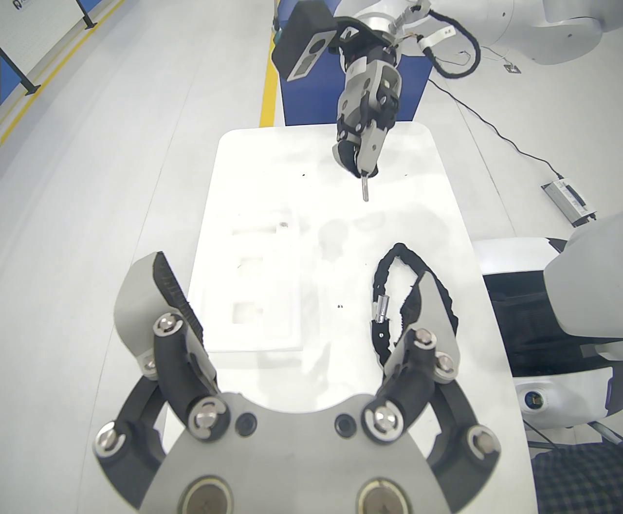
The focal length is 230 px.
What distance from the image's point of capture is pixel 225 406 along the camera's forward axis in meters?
0.060

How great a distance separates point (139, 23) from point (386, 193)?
3911 millimetres

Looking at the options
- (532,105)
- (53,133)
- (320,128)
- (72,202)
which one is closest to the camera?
(320,128)

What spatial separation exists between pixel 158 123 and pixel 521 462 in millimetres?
2335

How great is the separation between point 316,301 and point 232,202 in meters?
0.317

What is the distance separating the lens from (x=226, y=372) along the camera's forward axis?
398mm

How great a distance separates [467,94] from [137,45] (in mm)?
3189

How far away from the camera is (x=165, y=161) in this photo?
58.61 inches

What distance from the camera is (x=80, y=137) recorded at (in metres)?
1.663

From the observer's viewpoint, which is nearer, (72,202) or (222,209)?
(222,209)

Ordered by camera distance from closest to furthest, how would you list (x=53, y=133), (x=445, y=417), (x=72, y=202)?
(x=445, y=417) < (x=72, y=202) < (x=53, y=133)

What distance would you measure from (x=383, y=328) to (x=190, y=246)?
3.623 feet

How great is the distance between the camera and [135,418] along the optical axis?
0.227 ft

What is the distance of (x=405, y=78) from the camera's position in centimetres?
59.4

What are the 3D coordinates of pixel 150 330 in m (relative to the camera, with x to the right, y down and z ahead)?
(-0.054, 0.025, 0.084)

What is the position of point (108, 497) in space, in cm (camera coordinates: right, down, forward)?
(-72.6, 90.3, 77.4)

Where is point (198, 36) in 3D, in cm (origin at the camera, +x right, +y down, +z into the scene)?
(-100.0, -226.8, 218.4)

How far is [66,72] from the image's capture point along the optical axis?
7.058ft

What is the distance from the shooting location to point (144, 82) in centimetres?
190.2

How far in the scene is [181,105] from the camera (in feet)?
5.666

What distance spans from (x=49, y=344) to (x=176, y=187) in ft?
3.390

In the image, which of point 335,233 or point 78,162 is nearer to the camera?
point 335,233

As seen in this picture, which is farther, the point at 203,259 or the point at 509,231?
the point at 509,231
